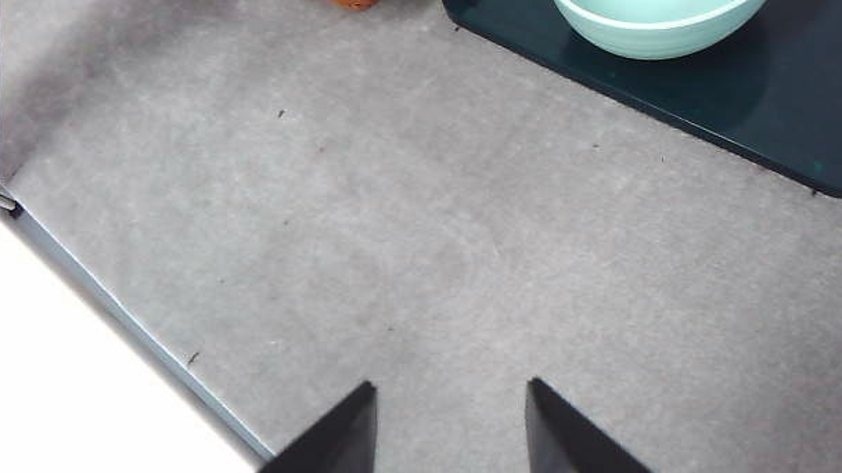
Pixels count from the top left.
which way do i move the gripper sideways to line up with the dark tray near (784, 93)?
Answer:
right
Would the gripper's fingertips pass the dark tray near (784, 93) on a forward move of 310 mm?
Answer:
yep
